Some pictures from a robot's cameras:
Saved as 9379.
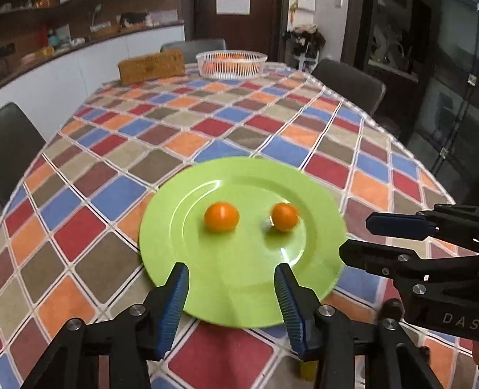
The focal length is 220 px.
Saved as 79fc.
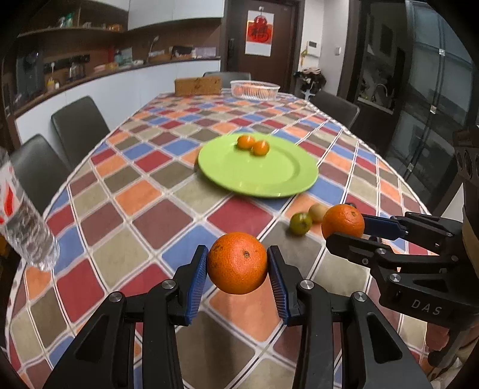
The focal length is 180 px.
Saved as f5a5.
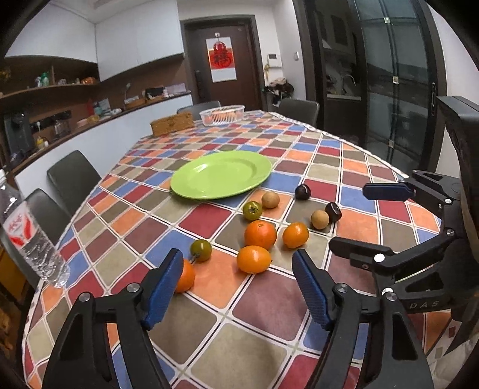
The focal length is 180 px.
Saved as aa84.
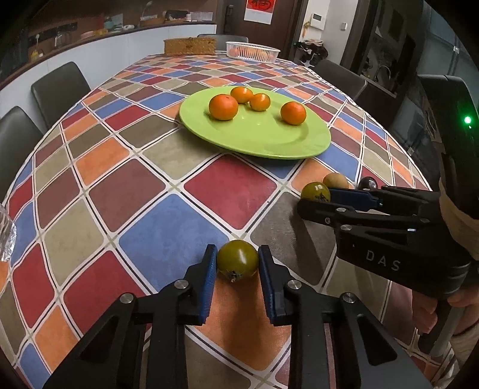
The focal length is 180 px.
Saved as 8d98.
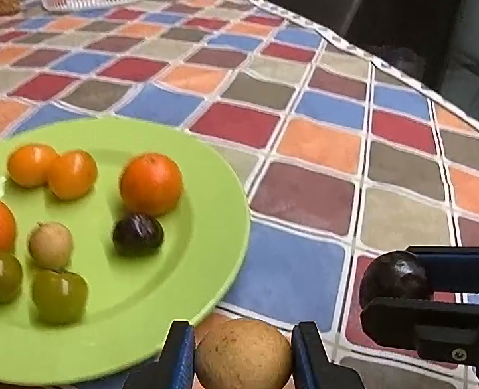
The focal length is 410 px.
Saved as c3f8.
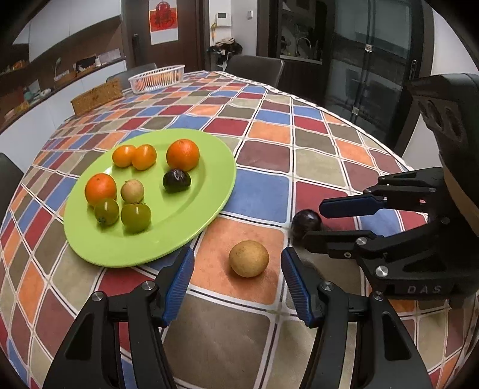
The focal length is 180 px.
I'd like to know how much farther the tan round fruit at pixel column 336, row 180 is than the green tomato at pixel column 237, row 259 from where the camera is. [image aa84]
around 6.3 centimeters
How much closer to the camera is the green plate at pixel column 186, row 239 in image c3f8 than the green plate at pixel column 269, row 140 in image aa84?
8.6 centimeters
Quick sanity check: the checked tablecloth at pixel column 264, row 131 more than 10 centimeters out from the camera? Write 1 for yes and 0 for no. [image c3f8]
1
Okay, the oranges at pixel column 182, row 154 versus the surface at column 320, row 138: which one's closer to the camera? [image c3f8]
the oranges at pixel column 182, row 154
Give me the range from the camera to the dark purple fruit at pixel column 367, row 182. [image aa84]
around 18.0 centimeters
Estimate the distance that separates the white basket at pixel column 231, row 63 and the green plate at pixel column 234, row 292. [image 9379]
around 71.1 centimeters
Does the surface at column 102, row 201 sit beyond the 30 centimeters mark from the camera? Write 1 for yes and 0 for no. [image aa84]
0
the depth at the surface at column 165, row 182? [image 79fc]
around 29.1 centimeters
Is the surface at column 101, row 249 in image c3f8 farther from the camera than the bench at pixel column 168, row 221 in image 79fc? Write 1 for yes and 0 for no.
0
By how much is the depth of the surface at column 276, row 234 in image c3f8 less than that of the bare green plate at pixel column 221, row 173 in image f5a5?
24.7 centimeters
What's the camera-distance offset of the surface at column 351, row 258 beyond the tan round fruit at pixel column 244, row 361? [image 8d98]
around 13.4 centimeters
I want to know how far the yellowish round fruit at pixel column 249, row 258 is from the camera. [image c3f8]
around 12.0 centimeters
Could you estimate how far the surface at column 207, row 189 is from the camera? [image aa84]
around 16.5 centimeters
